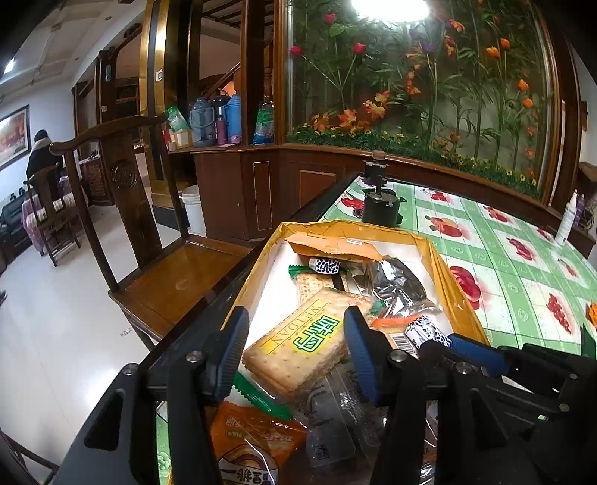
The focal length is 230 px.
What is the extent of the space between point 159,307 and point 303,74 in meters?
1.393

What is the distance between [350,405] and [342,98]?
1385mm

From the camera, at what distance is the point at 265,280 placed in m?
0.225

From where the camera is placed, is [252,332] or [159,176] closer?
[252,332]

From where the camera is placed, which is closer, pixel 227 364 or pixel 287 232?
pixel 227 364

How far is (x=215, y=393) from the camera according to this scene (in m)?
0.062

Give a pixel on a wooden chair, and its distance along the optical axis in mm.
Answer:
(149, 261), 685 mm

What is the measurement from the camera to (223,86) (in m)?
1.401

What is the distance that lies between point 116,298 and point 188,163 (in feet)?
4.841

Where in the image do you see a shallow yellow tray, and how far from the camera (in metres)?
(463, 310), 0.157 metres

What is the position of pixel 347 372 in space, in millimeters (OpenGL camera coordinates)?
(30, -72, -120)

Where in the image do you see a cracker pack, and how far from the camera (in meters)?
[302,343], 0.127 meters

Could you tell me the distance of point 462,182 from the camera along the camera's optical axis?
977 mm

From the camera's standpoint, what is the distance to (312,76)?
1.064 meters

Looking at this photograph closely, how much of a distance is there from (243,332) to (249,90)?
1.543 m

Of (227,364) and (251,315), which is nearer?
(227,364)

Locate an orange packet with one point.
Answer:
(254,444)

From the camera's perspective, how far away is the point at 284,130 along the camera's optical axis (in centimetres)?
128.0

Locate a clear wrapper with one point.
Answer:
(336,414)

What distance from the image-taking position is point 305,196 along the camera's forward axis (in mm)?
1419

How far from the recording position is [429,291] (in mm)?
214

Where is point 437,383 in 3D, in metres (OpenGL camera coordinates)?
(0.050, -0.047, -0.060)
